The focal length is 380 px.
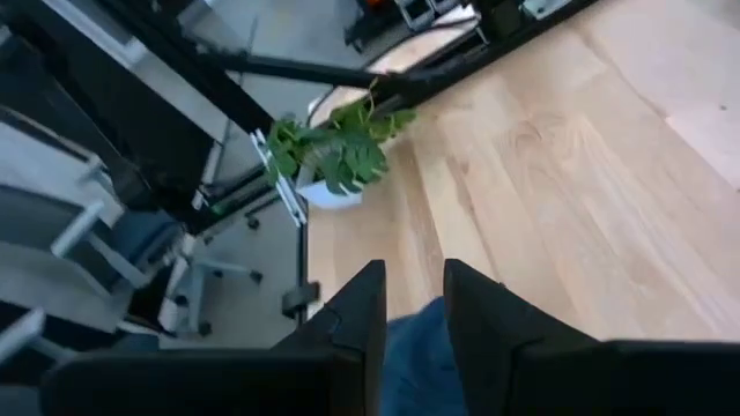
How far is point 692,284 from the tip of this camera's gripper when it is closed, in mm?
273

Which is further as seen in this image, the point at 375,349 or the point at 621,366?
the point at 375,349

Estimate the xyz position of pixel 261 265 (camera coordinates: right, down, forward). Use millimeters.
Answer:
(-581, 292, 1988)

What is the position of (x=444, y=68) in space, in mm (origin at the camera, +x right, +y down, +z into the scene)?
(103, -198, 521)

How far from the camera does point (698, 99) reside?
13.10 inches

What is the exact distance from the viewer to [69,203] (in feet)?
5.995

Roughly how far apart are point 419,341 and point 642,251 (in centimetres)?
19.1

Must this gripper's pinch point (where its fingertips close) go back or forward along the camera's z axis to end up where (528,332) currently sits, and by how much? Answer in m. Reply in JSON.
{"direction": "back", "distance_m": 0.047}

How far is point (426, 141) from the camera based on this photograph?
0.502 meters

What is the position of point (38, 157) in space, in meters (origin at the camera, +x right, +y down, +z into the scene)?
(-1.747, -0.276, 1.946)

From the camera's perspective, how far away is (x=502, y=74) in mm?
490

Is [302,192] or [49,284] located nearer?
[302,192]

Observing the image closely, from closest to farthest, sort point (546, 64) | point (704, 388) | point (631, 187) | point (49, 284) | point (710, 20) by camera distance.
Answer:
point (704, 388)
point (631, 187)
point (710, 20)
point (546, 64)
point (49, 284)

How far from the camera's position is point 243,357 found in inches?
1.37

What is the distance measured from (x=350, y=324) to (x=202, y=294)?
90.99 inches

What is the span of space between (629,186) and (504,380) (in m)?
0.336

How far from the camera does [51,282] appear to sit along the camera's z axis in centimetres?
152.3

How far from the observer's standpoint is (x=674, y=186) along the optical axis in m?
0.306

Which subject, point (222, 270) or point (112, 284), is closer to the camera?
point (112, 284)

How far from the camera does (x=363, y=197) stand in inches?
20.11

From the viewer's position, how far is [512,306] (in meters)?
0.073

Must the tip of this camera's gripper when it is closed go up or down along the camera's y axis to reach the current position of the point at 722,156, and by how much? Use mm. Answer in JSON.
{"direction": "up", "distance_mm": 62}

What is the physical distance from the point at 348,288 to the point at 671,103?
40.5 cm

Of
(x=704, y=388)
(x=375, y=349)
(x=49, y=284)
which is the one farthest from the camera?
(x=49, y=284)

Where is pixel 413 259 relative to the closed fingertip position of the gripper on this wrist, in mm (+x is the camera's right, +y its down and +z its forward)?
(36, 36, 303)

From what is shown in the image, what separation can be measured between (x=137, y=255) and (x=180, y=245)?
0.636ft

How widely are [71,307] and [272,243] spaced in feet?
2.947
